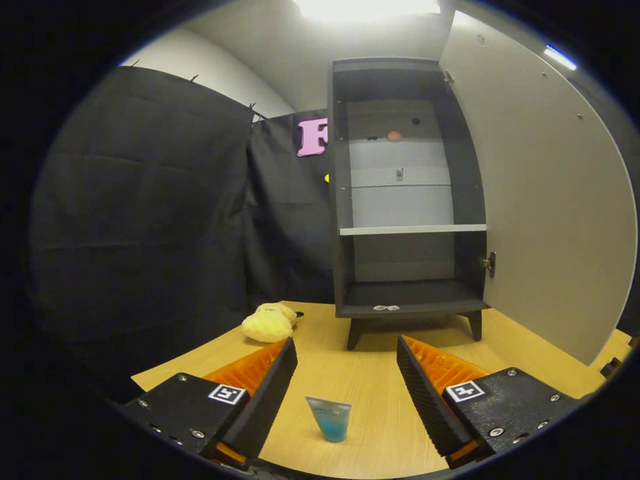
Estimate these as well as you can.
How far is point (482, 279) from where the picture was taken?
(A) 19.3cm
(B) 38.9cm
(B) 38.9cm
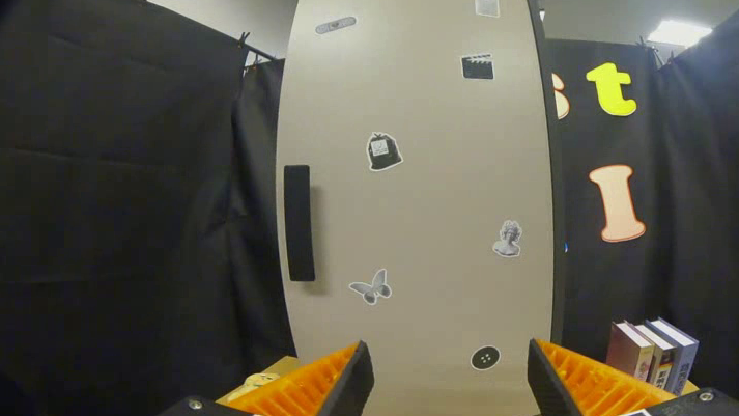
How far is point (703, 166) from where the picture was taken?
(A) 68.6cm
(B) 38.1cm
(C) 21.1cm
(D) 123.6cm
(A) 68.6cm
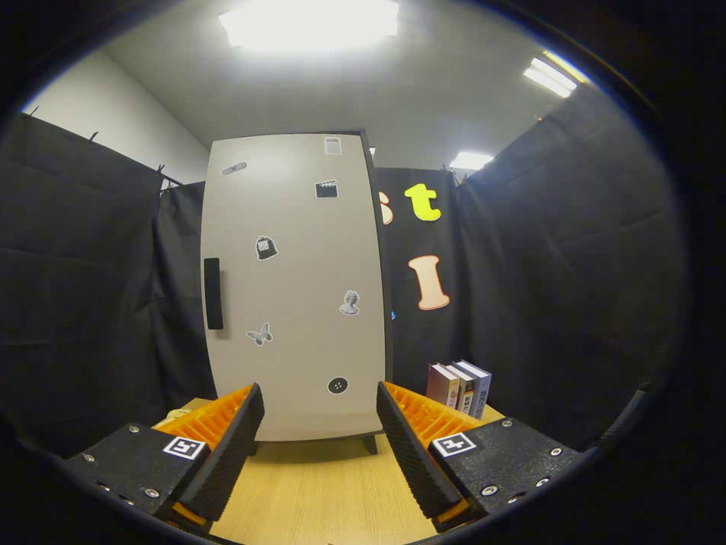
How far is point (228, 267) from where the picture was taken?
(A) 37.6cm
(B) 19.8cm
(A) 37.6cm
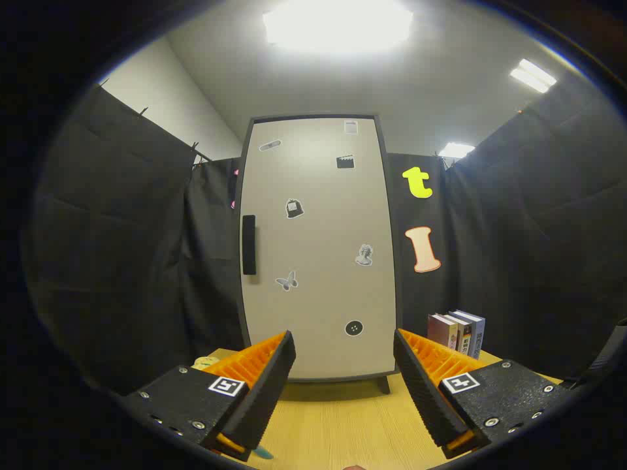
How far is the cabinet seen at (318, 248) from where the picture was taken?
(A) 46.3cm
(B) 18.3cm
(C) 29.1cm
(A) 46.3cm
